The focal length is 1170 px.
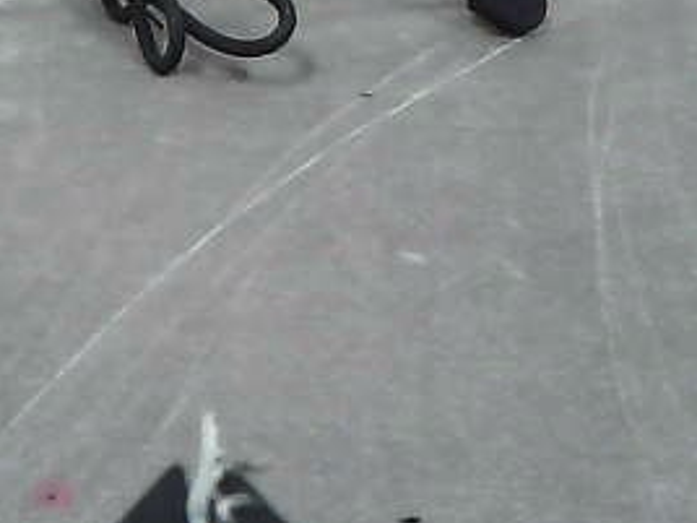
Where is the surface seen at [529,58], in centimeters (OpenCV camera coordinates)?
(7.7, -8.8, 52.0)

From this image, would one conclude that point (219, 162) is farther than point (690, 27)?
No

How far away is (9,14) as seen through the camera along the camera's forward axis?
528 millimetres

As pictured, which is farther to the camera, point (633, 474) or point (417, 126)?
point (417, 126)

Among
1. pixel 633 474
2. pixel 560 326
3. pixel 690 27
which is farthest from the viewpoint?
pixel 690 27

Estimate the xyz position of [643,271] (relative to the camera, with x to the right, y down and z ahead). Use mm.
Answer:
(92, 3, 386)

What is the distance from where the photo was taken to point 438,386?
32.9 centimetres

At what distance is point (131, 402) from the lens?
0.312 metres

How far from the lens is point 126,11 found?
1.682 ft

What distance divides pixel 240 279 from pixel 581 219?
0.122m

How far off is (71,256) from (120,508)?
0.112 m

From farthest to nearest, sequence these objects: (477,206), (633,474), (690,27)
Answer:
(690,27)
(477,206)
(633,474)

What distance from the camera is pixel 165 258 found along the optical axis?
14.59 inches

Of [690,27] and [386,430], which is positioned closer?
[386,430]

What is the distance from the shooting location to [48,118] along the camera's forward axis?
0.447 meters

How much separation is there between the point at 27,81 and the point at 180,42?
6.5cm

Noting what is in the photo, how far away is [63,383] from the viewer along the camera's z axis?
0.316 metres

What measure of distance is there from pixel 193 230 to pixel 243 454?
10.8cm

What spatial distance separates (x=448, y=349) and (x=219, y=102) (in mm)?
173

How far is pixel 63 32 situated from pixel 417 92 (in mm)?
161

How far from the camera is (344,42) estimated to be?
0.526m

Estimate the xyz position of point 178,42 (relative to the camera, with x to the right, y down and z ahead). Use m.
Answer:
(-0.069, -0.089, 0.474)

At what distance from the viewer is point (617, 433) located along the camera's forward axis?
0.320 metres
